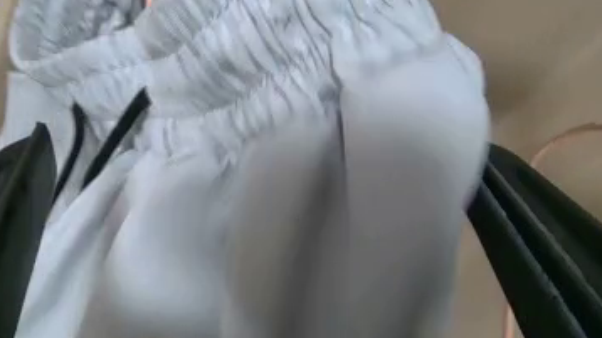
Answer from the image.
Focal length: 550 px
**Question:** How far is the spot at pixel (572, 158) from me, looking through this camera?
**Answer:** The depth is 37.7 centimeters.

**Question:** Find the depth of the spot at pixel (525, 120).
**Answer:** Somewhere near 37.0 centimeters.

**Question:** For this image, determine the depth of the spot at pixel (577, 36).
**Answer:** Estimated at 33.1 centimeters.

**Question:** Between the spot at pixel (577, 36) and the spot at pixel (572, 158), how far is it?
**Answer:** 8.4 centimeters or so.

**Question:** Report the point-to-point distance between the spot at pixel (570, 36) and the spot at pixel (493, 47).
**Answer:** Somewhere around 3.9 centimeters.

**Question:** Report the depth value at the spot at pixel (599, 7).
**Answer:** Close to 31.8 centimeters.

